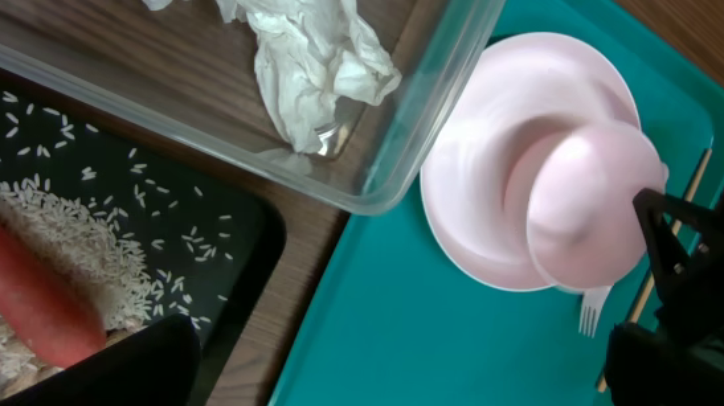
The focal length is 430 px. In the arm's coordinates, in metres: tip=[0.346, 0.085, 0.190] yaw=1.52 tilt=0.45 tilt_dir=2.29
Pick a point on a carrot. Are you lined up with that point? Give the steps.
Carrot: at (53, 319)
Spot straight below the gripper: (302, 193)
Error right in the picture ~ -0.133 m
Error up in the picture ~ -0.059 m
Picture right, in the arm's axes = (cos(yaw), sin(yaw)) = (cos(1.52), sin(1.52)) = (0.051, 0.999)
Picture up, in the arm's axes = (-sin(yaw), cos(yaw)) = (-0.999, 0.051)
Move = error right * picture right + error up * picture up = -0.133 * (0.051, 0.999) + (-0.059) * (-0.999, 0.051) = (0.052, -0.136) m
New position = tip + move = (0.346, 0.085) + (0.052, -0.136) = (0.398, -0.051) m
Length of the move = sqrt(0.052**2 + (-0.136)**2) = 0.146 m
Lined up (within 0.02 m)? 0.146 >= 0.02, so no
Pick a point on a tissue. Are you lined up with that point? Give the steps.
Tissue: at (324, 61)
Spot straight below the gripper: (302, 193)
Error right in the picture ~ 0.013 m
Error up in the picture ~ 0.083 m
Picture right, in the arm's axes = (cos(yaw), sin(yaw)) = (cos(1.52), sin(1.52)) = (0.051, 0.999)
Picture up, in the arm's axes = (-sin(yaw), cos(yaw)) = (-0.999, 0.051)
Move = error right * picture right + error up * picture up = 0.013 * (0.051, 0.999) + 0.083 * (-0.999, 0.051) = (-0.082, 0.017) m
New position = tip + move = (0.346, 0.085) + (-0.082, 0.017) = (0.264, 0.102) m
Length of the move = sqrt((-0.082)**2 + 0.017**2) = 0.084 m
Lined up (within 0.02 m)? 0.084 >= 0.02, so no
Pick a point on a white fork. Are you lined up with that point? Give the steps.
White fork: at (592, 322)
Spot straight below the gripper: (302, 193)
Error right in the picture ~ 0.238 m
Error up in the picture ~ -0.120 m
Picture right, in the arm's axes = (cos(yaw), sin(yaw)) = (cos(1.52), sin(1.52)) = (0.051, 0.999)
Picture up, in the arm's axes = (-sin(yaw), cos(yaw)) = (-0.999, 0.051)
Move = error right * picture right + error up * picture up = 0.238 * (0.051, 0.999) + (-0.120) * (-0.999, 0.051) = (0.132, 0.232) m
New position = tip + move = (0.346, 0.085) + (0.132, 0.232) = (0.478, 0.317) m
Length of the move = sqrt(0.132**2 + 0.232**2) = 0.267 m
Lined up (within 0.02 m)? 0.267 >= 0.02, so no
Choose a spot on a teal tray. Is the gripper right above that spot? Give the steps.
Teal tray: at (424, 348)
Spot straight below the gripper: (302, 193)
Error right in the picture ~ 0.088 m
Error up in the picture ~ -0.124 m
Picture right, in the arm's axes = (cos(yaw), sin(yaw)) = (cos(1.52), sin(1.52)) = (0.051, 0.999)
Picture up, in the arm's axes = (-sin(yaw), cos(yaw)) = (-0.999, 0.051)
Move = error right * picture right + error up * picture up = 0.088 * (0.051, 0.999) + (-0.124) * (-0.999, 0.051) = (0.128, 0.082) m
New position = tip + move = (0.346, 0.085) + (0.128, 0.082) = (0.474, 0.167) m
Length of the move = sqrt(0.128**2 + 0.082**2) = 0.152 m
Lined up (within 0.02 m)? 0.152 >= 0.02, so no
